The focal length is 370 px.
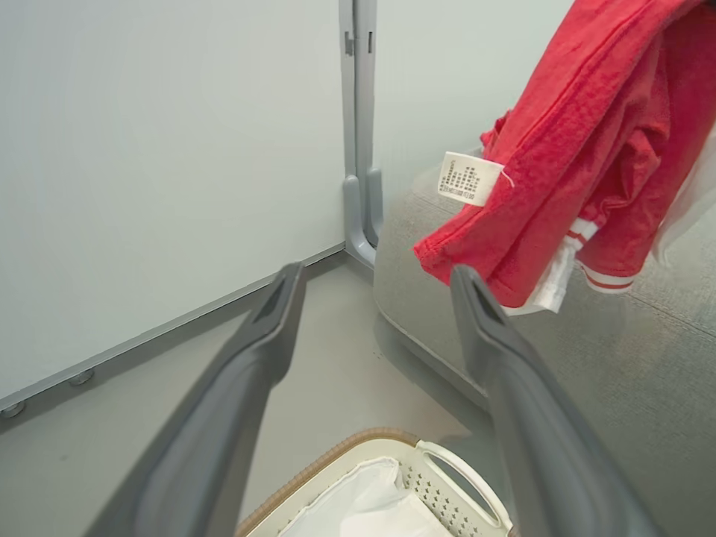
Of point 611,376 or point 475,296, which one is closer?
point 475,296

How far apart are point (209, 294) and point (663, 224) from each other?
0.694 metres

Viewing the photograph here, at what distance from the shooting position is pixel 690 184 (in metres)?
0.222

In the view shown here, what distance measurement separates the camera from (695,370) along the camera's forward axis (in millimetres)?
298

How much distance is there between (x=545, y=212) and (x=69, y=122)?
567 mm

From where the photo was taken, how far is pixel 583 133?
0.193m

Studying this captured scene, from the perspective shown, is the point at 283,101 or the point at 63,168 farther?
the point at 283,101

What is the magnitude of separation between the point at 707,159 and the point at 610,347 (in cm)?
20.5

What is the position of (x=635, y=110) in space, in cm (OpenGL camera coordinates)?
(15.8, 9.0, -19.6)

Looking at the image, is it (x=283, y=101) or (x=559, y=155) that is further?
(x=283, y=101)

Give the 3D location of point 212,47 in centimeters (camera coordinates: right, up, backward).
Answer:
(-21.1, 32.2, -52.7)

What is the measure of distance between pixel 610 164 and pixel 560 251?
0.209ft

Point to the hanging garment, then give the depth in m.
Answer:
(582, 150), 0.205 m

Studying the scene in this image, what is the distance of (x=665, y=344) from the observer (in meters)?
0.315

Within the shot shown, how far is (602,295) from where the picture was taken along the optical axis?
352mm

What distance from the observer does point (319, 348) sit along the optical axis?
28.55 inches

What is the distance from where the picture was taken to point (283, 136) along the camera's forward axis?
0.660 meters

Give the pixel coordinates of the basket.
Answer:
(463, 485)

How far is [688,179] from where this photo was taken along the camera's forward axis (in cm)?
22.1
